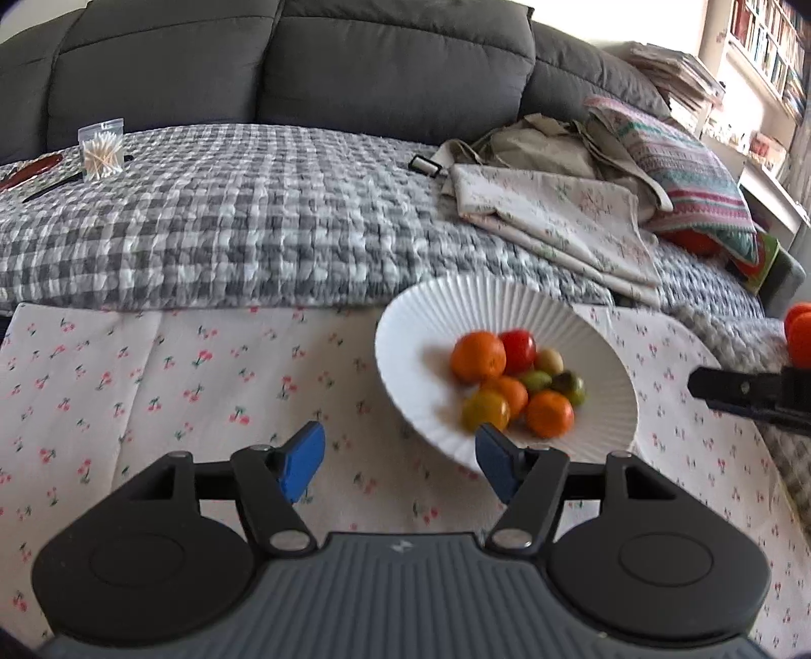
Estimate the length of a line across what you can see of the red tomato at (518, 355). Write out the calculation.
True size: about 3.5 cm
Opposite edges: (515, 329), (521, 371)
Apparent size = sqrt((521 - 515)^2 + (371 - 329)^2) = 42 px
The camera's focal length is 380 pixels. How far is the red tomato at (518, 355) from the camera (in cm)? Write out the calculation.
Distance = focal length * true size / apparent size = 380 * 3.5 / 42 = 31.7 cm
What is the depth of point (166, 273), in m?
0.29
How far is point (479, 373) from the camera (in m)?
0.27
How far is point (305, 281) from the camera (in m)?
0.32
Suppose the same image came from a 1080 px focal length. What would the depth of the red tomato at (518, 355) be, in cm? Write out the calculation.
Distance = focal length * true size / apparent size = 1080 * 3.5 / 42 = 90.0 cm
